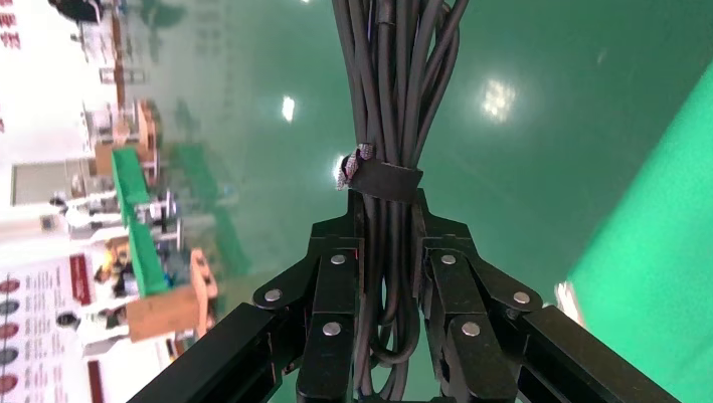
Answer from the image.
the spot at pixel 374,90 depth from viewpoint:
5.3 inches
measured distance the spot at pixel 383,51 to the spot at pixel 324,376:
3.6 inches
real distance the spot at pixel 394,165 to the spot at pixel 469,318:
2.3 inches
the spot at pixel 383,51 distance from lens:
5.1 inches
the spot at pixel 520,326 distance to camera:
4.0 inches
